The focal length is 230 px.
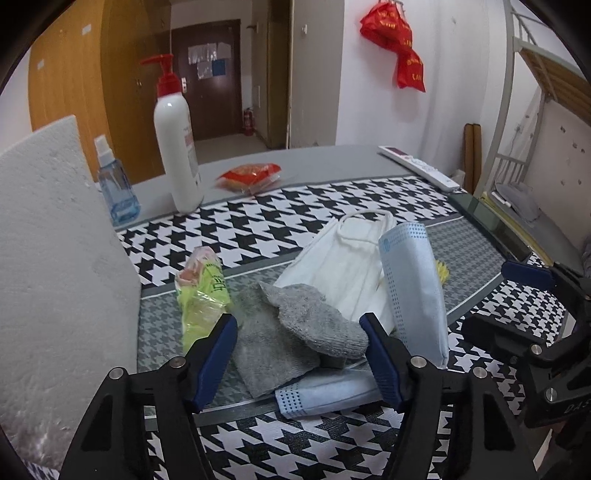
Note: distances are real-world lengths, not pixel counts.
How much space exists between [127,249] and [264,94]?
9.407 feet

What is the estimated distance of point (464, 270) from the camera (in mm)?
196

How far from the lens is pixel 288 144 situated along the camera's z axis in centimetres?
197.3

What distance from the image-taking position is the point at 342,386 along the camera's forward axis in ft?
0.320

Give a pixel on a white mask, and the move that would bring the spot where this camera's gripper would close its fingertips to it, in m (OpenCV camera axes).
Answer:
(347,266), offset (0.039, -0.028, 0.039)

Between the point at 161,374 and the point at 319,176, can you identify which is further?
the point at 319,176

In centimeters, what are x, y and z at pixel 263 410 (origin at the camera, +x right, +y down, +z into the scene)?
(-2.0, 9.2, 11.4)

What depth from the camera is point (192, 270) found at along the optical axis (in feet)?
0.484

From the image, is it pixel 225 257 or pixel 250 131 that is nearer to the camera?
pixel 225 257

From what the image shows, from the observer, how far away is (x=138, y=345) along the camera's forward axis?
0.135 meters

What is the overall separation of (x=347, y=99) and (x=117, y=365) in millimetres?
1388

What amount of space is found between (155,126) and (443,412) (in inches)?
14.09

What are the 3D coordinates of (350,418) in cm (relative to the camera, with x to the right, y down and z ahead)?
(3.2, 9.8, 10.9)

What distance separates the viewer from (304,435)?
102mm

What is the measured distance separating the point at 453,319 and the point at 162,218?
33.9 centimetres

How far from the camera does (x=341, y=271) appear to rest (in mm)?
168

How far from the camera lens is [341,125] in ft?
3.741

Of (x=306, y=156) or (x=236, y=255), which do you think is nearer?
(x=236, y=255)
